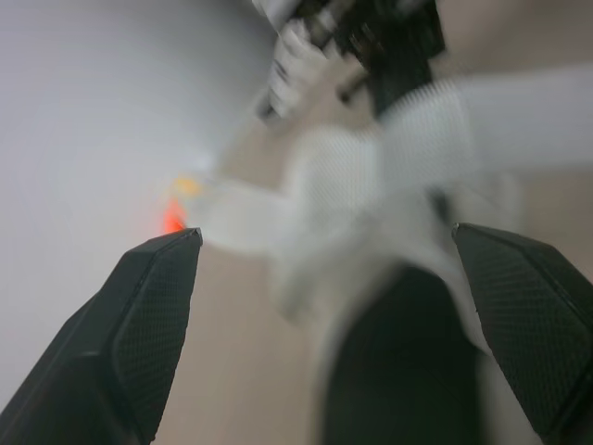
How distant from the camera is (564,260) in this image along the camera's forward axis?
2.76 inches

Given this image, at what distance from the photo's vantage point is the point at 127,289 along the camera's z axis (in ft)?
0.21

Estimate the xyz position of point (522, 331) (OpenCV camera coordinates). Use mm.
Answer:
(45, 22, 72)

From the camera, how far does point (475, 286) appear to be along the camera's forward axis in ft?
0.30

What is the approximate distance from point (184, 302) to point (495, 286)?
72mm

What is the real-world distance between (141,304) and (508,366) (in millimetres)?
75

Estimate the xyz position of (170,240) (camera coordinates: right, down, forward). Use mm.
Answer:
(-30, 5, 85)

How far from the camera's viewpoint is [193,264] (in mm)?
97

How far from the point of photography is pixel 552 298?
64 millimetres

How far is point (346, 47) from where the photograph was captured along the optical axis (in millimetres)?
215

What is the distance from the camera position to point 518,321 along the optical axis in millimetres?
73

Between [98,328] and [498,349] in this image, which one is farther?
[498,349]

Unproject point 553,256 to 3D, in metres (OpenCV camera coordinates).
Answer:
(0.050, 0.007, 0.071)

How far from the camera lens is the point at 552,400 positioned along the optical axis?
6.4cm

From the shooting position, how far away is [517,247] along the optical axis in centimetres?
7.4

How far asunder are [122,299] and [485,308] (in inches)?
3.10

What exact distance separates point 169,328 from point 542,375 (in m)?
0.07
